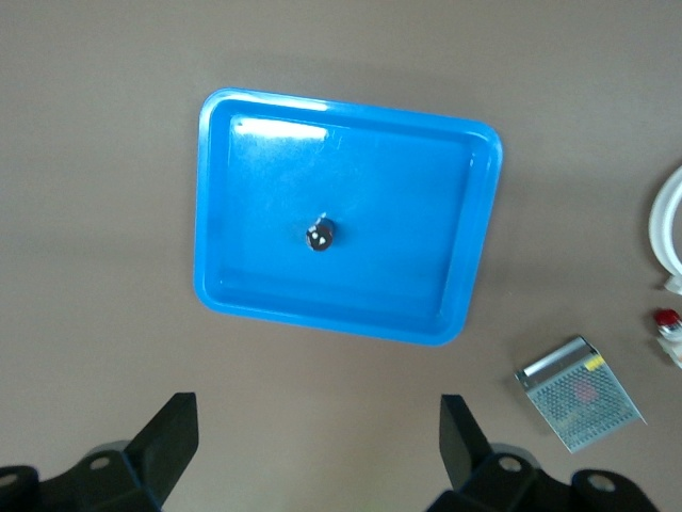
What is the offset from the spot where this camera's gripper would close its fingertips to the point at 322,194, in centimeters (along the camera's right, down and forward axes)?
(-1.6, -14.1, 33.2)

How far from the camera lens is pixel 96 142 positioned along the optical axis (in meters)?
0.50

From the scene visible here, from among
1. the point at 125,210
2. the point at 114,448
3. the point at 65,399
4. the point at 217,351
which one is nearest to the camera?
the point at 114,448

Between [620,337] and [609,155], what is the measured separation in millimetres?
233

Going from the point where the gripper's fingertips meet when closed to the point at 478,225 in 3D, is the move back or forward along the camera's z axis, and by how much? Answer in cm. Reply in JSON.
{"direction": "forward", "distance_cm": 30.4}

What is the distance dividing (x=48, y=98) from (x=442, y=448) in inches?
22.68

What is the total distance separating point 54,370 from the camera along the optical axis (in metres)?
0.59

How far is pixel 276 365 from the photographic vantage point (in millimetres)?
568

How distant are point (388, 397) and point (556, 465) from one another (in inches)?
10.41

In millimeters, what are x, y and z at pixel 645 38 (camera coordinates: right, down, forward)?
(316, -233, 432)

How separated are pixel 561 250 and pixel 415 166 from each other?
206mm

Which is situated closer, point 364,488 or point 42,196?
point 42,196

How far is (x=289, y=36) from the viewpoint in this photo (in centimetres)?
45.2

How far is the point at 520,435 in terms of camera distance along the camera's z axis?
1.888 feet

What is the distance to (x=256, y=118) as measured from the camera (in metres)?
0.48

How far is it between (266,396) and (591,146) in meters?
0.52

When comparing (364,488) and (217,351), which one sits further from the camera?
(364,488)

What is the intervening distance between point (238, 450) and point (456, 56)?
601 mm

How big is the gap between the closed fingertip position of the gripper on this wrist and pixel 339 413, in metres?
0.45

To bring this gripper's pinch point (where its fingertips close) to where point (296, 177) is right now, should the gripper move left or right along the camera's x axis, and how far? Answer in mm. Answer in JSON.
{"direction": "left", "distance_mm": 47}

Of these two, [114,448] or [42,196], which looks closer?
[114,448]

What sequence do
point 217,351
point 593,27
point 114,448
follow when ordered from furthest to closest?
point 217,351 → point 593,27 → point 114,448

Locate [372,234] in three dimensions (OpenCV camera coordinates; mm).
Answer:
(34, -32, 506)

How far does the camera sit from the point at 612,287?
1.664ft

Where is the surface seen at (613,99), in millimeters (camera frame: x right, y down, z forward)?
(295, -176, 449)

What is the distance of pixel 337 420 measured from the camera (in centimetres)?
58.7

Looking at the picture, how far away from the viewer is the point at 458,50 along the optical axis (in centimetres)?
44.5
